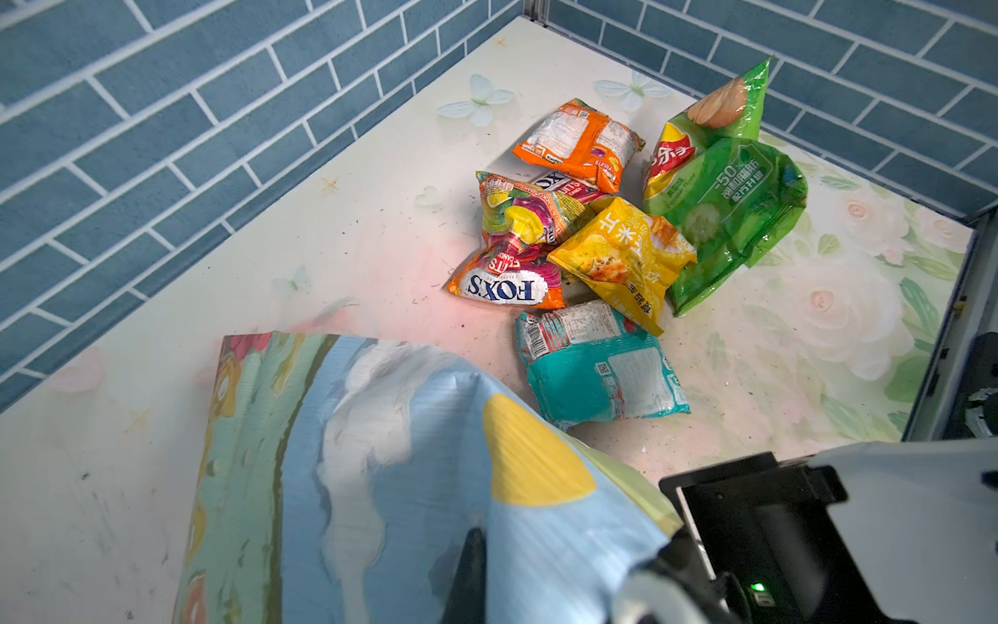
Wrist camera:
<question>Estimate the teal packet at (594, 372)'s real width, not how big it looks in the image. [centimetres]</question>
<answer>14 centimetres</answer>
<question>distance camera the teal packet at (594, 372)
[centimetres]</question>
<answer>32 centimetres</answer>
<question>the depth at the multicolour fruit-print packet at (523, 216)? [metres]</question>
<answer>0.35 metres</answer>
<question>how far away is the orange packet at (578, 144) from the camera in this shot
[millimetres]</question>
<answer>428 millimetres</answer>
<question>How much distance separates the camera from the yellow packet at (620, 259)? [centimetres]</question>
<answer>34 centimetres</answer>
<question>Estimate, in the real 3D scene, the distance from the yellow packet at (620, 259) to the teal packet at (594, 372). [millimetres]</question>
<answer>106 millimetres</answer>
